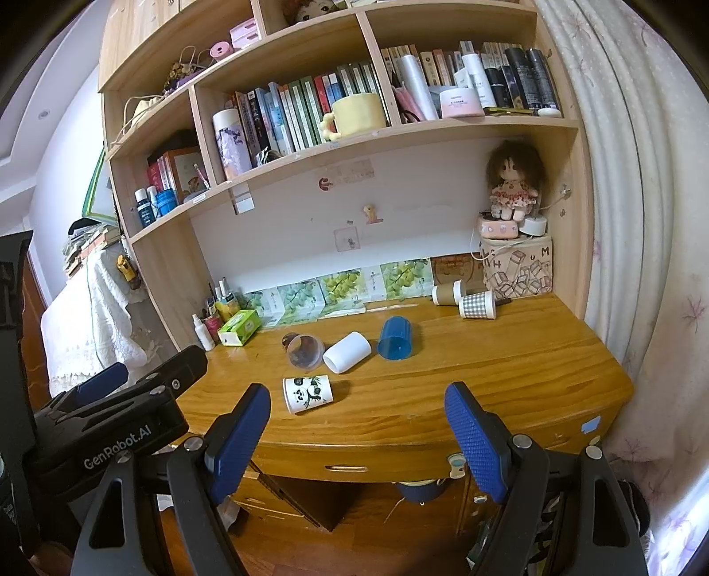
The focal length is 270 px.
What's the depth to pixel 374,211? 0.741m
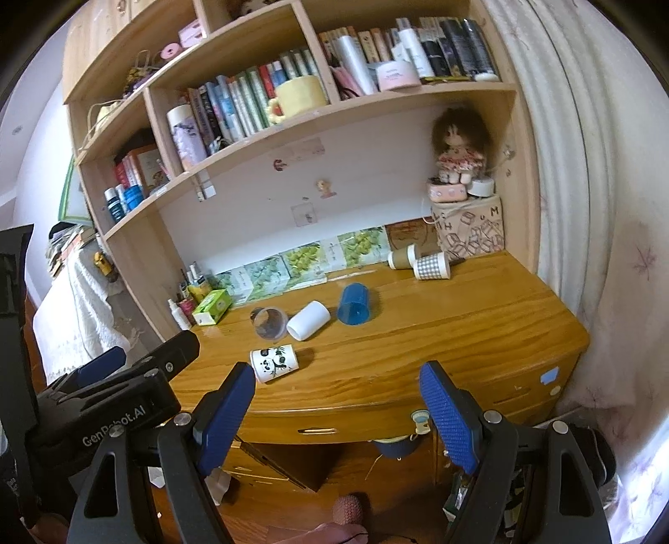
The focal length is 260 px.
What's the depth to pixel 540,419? 0.433m
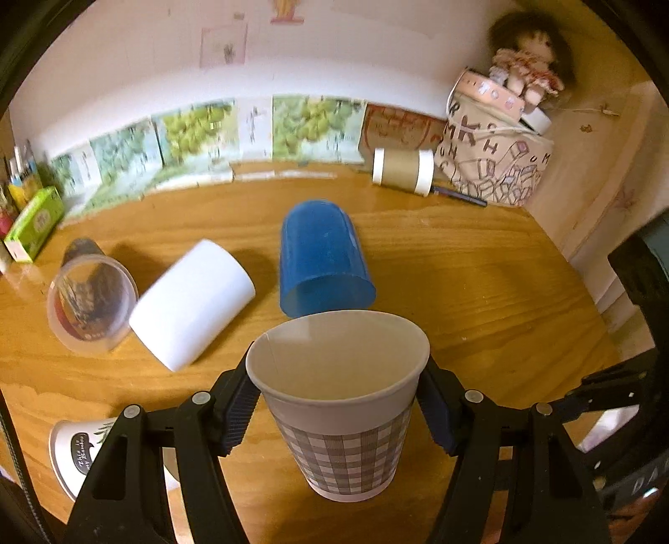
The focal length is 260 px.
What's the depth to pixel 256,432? 0.147m
